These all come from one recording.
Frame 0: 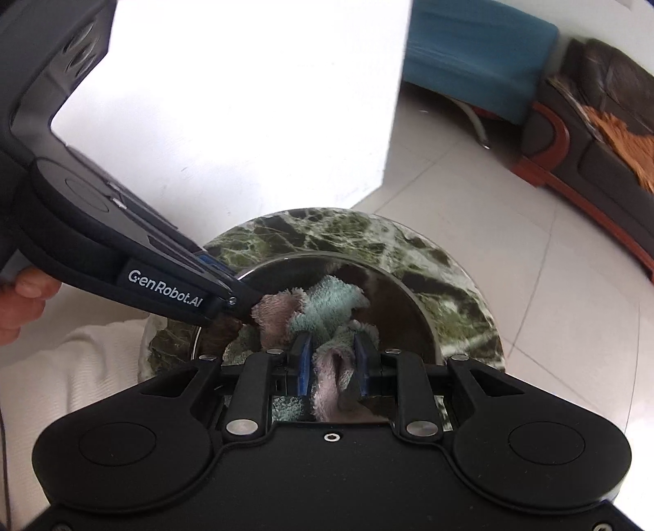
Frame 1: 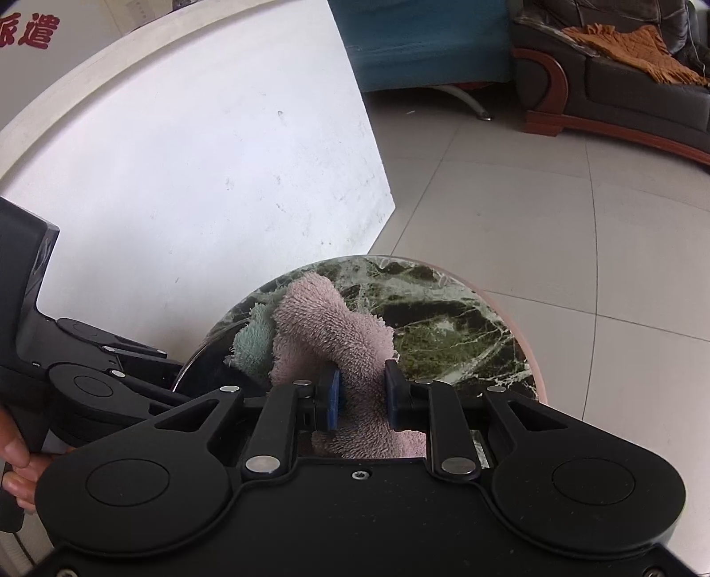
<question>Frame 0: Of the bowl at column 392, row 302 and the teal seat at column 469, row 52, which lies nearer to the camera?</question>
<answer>bowl</answer>
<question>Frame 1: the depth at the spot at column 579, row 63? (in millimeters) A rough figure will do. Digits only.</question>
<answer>853</answer>
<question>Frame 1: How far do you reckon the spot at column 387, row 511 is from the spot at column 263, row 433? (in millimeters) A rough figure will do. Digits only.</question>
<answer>34</answer>
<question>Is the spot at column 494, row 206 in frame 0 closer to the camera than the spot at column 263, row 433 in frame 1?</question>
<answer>No.</answer>
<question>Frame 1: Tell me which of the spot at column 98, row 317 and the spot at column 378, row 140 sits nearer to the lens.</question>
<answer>spot at column 98, row 317</answer>
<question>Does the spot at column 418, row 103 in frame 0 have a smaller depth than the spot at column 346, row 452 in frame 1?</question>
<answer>No.</answer>
